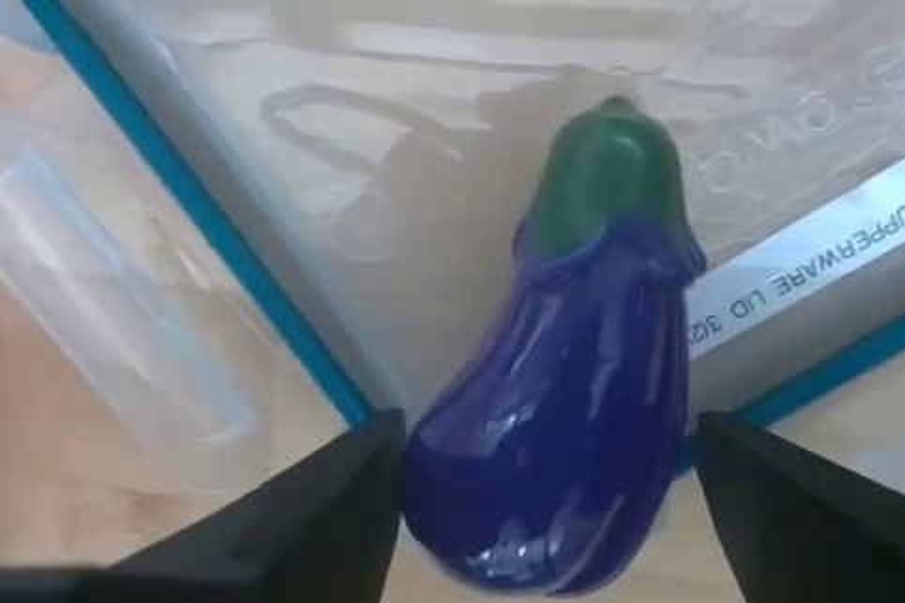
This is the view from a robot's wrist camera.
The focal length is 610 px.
From the camera's viewpoint, would 'go left of the flat blue-rimmed lid near 887,170' be a good hint for finding the blue-purple eggplant near 558,432? -> yes
Which is horizontally closer to the right edge of the image, the flat blue-rimmed lid near 887,170 or the blue-purple eggplant near 558,432? -> the flat blue-rimmed lid
